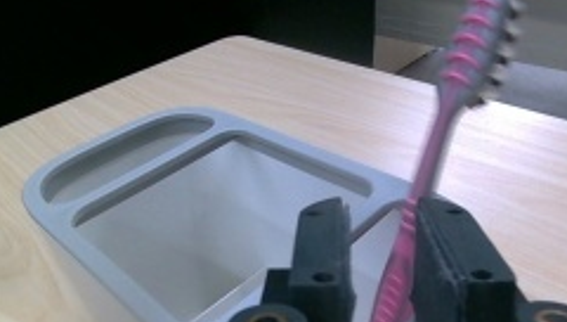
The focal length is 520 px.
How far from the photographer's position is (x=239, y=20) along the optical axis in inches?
47.81

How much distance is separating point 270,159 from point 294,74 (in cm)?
34.8

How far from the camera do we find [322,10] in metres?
1.332

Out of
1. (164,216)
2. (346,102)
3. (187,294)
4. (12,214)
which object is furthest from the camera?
(346,102)

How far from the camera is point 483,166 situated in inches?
13.43

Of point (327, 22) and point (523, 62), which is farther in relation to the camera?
point (523, 62)

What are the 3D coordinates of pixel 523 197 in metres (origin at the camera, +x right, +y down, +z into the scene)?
(0.150, 0.022, 0.306)

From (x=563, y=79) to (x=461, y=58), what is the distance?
62.99 inches

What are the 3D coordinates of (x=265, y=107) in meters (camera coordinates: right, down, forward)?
(-0.014, -0.047, 0.472)

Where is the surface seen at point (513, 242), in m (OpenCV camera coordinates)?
(0.130, 0.045, 0.275)

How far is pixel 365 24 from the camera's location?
142.6 cm

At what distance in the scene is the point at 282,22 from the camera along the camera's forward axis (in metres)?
1.274

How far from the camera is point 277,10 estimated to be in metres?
1.258

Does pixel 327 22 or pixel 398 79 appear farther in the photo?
pixel 327 22

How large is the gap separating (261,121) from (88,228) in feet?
0.943

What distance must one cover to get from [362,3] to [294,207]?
129.2cm

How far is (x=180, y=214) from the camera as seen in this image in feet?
0.676

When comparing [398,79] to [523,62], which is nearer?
[398,79]

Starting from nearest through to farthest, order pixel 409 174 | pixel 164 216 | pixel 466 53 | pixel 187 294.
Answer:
1. pixel 466 53
2. pixel 164 216
3. pixel 187 294
4. pixel 409 174

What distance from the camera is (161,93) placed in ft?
1.758

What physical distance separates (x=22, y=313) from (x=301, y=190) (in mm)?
201

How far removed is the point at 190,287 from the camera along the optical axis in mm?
242

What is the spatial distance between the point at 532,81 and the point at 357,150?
4.550ft
